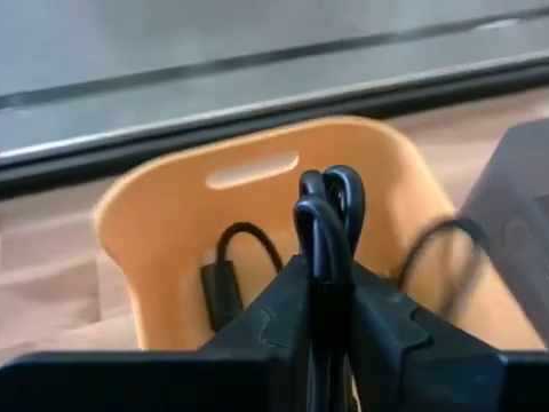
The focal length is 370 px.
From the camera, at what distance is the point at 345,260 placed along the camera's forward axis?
0.280 ft

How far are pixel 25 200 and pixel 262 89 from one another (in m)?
1.41

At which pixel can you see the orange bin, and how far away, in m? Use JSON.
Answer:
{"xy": [151, 230], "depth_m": 0.191}

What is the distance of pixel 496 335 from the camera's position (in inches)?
5.58

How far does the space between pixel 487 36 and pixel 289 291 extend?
225.2 cm

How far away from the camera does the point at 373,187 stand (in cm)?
19.8

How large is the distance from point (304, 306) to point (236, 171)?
0.437 ft

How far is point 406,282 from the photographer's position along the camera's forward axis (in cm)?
17.9

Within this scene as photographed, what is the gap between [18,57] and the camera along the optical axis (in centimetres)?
159.9

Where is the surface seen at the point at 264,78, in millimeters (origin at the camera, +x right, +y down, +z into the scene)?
(-41, -551, 1609)

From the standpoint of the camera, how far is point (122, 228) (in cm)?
17.7

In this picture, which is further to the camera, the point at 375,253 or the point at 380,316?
the point at 375,253

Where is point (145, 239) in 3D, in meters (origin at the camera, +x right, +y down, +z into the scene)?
(-0.065, 0.017, 0.191)

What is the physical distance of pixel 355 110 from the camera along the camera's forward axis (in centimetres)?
28.9

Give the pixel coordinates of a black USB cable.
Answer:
[325, 206]

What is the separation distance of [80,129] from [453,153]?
1445mm

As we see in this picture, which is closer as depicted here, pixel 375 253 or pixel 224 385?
pixel 224 385

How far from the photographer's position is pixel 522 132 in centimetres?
19.6
